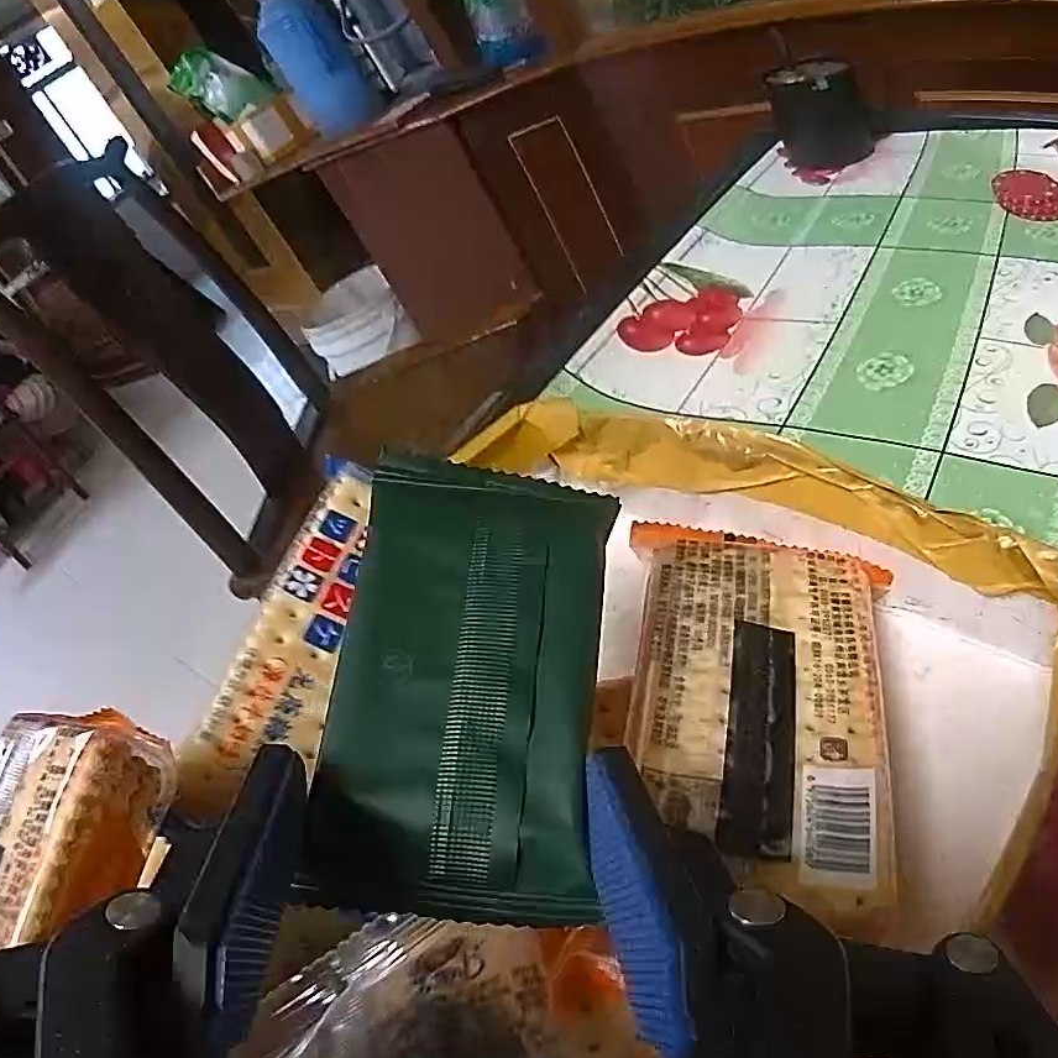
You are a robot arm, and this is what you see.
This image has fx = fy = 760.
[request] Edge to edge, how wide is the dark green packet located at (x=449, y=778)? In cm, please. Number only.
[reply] 4.4
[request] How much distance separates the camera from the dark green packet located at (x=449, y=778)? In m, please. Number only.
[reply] 0.119
